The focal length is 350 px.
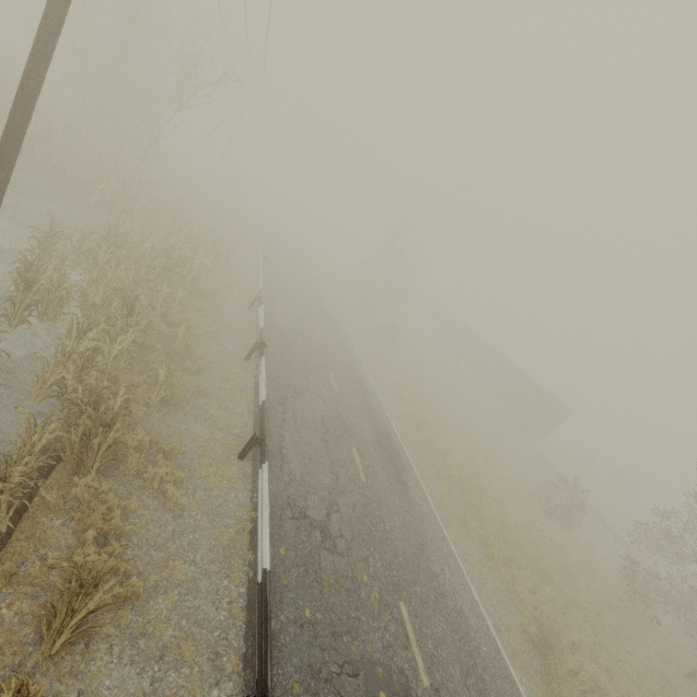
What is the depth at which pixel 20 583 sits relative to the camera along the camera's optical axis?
15.5 ft

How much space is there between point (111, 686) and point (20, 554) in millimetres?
2227

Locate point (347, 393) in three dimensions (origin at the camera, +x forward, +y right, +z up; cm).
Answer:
(1622, -5, -207)

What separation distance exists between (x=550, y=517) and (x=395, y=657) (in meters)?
17.6

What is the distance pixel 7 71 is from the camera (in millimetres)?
22852

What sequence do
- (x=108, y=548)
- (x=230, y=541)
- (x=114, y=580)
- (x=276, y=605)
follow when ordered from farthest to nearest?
(x=230, y=541) → (x=276, y=605) → (x=108, y=548) → (x=114, y=580)

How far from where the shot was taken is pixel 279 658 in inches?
227

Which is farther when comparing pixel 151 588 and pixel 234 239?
pixel 234 239

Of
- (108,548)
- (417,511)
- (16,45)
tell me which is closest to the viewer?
(108,548)

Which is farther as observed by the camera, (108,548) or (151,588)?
(151,588)

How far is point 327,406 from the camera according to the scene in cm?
1389

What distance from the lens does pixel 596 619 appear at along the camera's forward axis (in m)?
14.2

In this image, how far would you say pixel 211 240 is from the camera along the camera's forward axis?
717 inches

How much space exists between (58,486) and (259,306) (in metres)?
11.7

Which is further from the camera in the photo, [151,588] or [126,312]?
[126,312]

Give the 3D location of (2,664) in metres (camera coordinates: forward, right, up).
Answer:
(4.03, -3.99, -3.65)

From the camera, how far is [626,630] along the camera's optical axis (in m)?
14.3

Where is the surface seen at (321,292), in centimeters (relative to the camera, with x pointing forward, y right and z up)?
(3058, -238, 489)

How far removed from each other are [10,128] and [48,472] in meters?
5.94

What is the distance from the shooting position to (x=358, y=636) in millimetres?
6869
